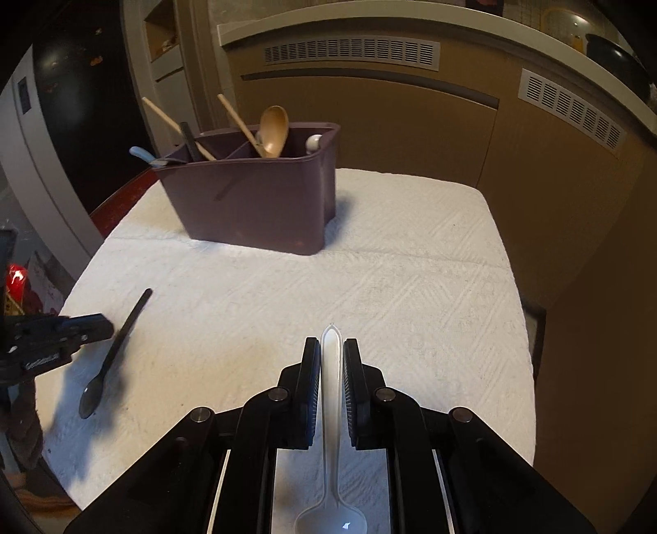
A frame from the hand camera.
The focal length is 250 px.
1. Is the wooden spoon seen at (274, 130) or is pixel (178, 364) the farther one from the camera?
the wooden spoon seen at (274, 130)
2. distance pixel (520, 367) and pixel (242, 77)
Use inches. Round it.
45 in
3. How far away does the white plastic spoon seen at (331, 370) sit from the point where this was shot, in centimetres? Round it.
13 cm
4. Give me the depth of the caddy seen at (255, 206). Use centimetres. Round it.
21 cm
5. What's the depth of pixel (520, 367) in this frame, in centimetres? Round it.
16 cm
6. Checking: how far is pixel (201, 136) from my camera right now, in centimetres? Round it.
24 cm
